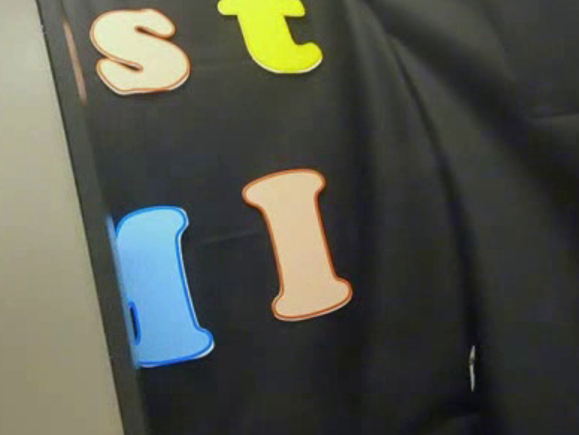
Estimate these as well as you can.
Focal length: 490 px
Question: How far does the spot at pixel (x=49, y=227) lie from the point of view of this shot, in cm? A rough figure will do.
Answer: 30 centimetres from the camera.

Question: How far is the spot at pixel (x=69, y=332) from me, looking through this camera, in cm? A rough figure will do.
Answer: That's 30 centimetres.

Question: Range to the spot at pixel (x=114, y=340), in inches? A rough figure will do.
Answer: 13 inches from the camera.

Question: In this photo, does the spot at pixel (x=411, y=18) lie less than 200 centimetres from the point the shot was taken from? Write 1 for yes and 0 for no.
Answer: 1

